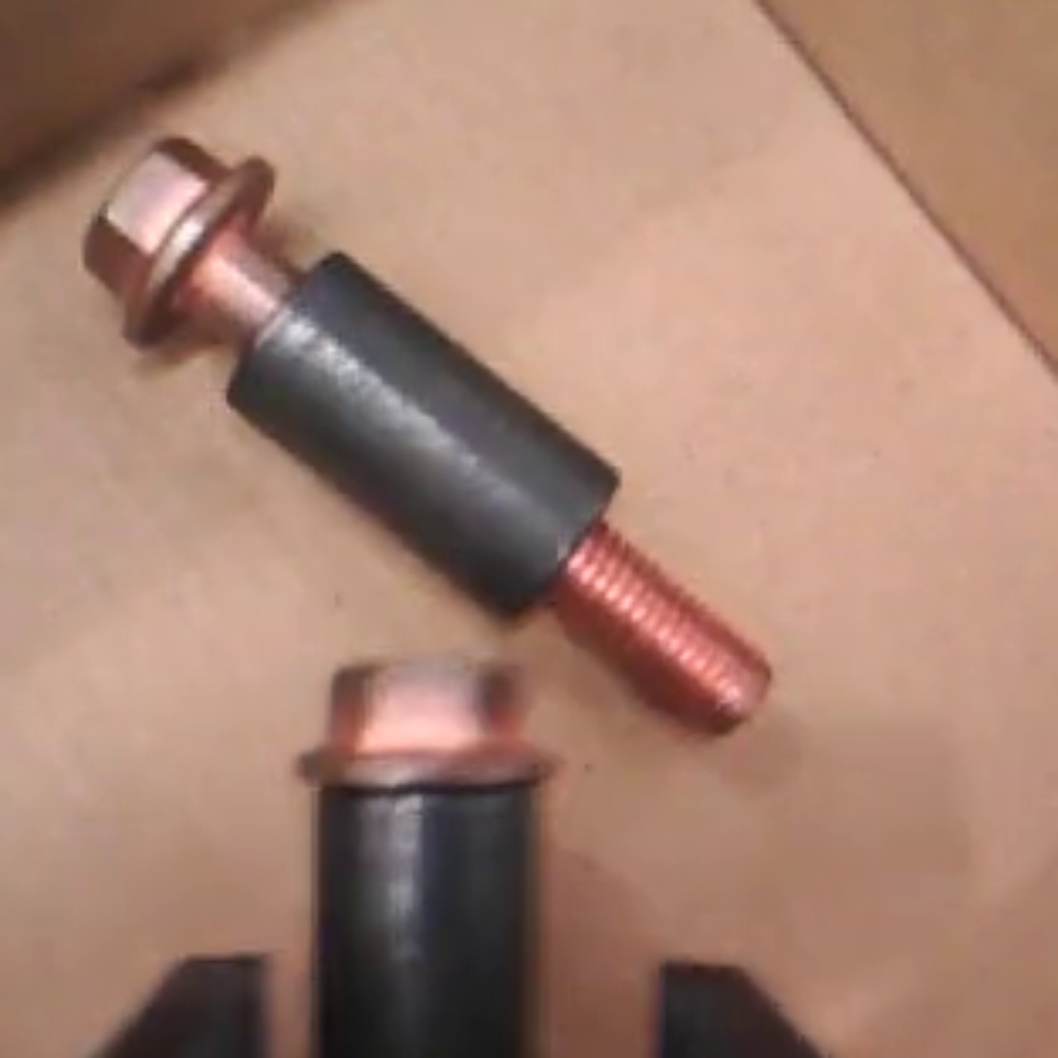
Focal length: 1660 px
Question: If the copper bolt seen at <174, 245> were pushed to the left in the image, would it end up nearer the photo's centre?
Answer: no

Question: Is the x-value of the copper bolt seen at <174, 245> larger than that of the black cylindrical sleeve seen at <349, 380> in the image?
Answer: no

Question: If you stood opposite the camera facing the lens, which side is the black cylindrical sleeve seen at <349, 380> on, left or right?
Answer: right

